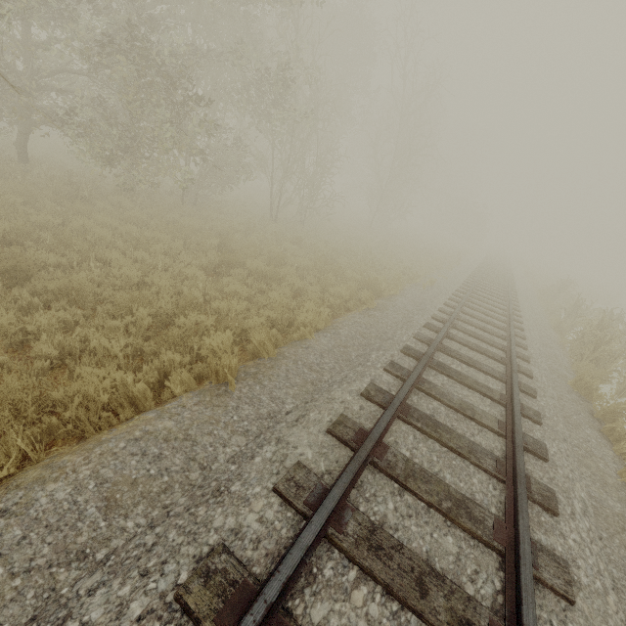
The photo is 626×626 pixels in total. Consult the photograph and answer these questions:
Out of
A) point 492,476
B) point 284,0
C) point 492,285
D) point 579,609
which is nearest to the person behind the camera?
point 579,609

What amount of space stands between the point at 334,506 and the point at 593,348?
10.8 meters

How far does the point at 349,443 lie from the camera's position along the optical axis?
3.47m

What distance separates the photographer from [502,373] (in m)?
6.41

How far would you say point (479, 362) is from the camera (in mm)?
6605

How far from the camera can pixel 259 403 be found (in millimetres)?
3928

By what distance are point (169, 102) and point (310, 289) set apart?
8179 mm

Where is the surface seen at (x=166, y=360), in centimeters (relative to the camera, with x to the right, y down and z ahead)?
(-201, 65, 431)

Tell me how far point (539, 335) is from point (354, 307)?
22.9 ft

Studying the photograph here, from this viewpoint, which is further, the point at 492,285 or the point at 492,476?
the point at 492,285

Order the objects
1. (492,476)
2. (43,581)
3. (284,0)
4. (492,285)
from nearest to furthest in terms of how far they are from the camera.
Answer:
(43,581) → (492,476) → (284,0) → (492,285)

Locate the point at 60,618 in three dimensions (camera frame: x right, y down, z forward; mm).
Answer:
(-1448, 1750, 1792)

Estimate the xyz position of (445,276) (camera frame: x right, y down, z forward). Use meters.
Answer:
(6.83, -1.89, 16.14)

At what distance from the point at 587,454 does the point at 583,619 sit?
3.32 m

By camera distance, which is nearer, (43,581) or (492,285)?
(43,581)

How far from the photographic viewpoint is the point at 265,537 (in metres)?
2.42

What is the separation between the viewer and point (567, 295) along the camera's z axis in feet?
62.5

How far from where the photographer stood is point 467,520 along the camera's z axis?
3.01 m

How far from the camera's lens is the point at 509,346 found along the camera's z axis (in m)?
8.00

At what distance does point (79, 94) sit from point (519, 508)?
1619 cm

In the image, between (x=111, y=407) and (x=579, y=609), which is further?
(x=111, y=407)

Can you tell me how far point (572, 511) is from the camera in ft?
11.9

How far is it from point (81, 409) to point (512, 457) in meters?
5.12
